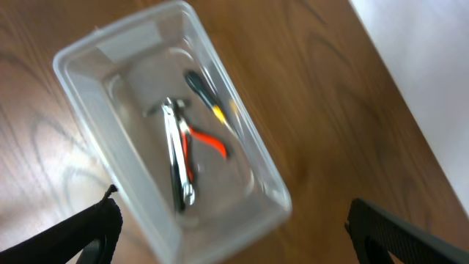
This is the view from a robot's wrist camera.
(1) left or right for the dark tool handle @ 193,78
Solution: left
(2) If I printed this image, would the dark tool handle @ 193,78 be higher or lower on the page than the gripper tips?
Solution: higher
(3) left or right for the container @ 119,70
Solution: left
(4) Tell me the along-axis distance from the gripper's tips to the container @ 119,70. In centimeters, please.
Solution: ~31.8cm
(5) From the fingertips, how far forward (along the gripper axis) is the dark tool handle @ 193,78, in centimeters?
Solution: ~31.6cm
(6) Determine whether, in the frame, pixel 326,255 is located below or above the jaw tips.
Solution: below
